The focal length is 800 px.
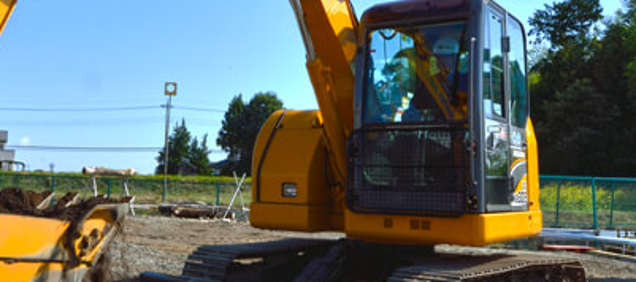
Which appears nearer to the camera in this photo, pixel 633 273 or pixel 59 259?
pixel 59 259

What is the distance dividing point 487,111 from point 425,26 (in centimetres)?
86

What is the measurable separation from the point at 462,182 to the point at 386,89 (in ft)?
3.25

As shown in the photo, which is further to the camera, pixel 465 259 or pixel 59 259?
pixel 465 259

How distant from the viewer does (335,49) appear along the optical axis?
23.0ft

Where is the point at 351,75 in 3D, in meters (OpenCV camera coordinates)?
(0.27, -0.57, 7.04)

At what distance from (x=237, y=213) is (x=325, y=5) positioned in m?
19.4

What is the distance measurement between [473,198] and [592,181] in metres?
17.9

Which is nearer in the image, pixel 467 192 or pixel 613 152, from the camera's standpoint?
pixel 467 192

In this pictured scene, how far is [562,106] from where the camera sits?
5194cm

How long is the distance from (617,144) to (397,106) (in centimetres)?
4514

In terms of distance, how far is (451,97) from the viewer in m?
6.69

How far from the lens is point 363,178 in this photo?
6798mm

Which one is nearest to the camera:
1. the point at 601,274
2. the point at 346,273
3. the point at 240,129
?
the point at 346,273

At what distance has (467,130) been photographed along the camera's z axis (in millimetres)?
6496

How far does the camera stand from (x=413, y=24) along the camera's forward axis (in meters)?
6.91

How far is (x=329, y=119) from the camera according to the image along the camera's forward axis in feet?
23.4

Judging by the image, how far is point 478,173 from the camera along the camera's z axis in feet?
21.0

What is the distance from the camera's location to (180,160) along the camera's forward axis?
71.3 metres

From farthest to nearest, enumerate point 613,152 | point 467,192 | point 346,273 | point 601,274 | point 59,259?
point 613,152, point 601,274, point 346,273, point 467,192, point 59,259

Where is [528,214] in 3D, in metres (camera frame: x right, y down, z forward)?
(1.77, 0.62, 7.42)

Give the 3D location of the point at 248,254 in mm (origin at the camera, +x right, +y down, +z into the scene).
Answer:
(-662, 1055, 7561)

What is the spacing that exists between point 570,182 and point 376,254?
56.4 ft
